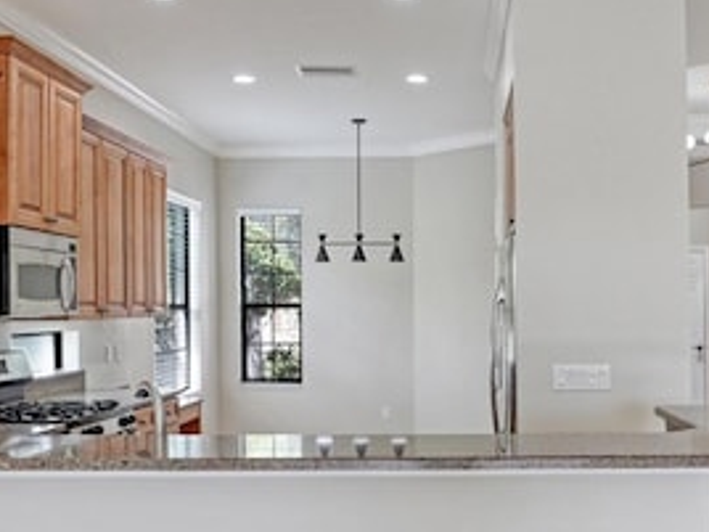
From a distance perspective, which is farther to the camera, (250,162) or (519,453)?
(250,162)

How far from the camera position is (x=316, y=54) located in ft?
17.8

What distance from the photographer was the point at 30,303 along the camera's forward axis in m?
4.24

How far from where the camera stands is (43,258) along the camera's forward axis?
437 cm

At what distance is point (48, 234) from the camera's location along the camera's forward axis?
4.45 m

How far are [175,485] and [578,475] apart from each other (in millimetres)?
980

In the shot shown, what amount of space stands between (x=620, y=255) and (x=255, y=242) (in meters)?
5.35

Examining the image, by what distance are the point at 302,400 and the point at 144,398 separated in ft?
10.4

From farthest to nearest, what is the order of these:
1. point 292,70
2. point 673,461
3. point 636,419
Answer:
1. point 292,70
2. point 636,419
3. point 673,461

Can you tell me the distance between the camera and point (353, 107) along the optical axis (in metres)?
6.84

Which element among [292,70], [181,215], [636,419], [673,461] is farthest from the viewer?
[181,215]

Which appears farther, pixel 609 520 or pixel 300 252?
pixel 300 252

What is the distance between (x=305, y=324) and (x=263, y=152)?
62.3 inches

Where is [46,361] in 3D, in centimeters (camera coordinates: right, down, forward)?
(-167, 53, 535)

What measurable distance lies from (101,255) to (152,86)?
151 cm

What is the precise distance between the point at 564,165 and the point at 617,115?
0.30 m

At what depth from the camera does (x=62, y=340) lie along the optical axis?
5.57 m

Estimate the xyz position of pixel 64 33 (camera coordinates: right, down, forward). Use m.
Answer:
(-1.48, -1.20, 5.12)

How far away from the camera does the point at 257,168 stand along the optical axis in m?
8.64

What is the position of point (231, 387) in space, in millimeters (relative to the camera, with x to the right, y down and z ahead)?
(-1075, 1090, 8528)

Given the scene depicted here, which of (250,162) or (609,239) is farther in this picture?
(250,162)

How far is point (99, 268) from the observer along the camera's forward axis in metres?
5.25

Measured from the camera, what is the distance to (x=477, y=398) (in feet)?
26.2
